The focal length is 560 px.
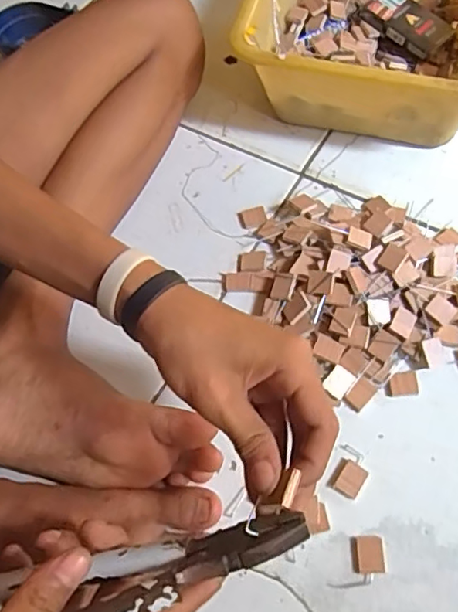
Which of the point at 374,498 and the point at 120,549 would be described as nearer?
the point at 120,549

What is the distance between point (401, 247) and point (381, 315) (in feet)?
0.222

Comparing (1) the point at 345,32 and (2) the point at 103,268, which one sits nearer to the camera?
(2) the point at 103,268

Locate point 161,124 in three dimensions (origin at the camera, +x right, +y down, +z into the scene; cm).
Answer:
(-7.0, -19.5, 58.9)

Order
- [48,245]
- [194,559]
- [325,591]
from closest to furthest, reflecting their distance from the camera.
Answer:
[194,559] → [48,245] → [325,591]

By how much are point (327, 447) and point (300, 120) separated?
399mm

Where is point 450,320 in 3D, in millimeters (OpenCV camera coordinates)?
(200, 12, 488)

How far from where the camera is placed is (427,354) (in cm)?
47.9

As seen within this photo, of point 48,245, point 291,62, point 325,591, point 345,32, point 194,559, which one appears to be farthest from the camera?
point 345,32

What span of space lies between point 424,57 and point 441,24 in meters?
0.055

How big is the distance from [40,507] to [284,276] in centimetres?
26.0

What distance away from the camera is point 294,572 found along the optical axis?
446mm

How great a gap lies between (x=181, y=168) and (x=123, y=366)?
0.220m

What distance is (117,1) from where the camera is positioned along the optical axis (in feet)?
1.858

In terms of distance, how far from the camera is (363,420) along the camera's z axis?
0.478m

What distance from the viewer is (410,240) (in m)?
0.513

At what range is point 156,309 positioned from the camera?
33.4cm

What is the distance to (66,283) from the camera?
1.202 ft

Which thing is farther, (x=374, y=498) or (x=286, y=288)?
(x=286, y=288)

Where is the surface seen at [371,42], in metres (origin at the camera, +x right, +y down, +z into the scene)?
(0.167, -0.310, 0.610)

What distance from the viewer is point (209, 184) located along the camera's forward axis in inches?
23.62

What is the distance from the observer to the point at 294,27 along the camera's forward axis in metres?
0.612

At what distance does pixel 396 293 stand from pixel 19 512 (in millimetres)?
333
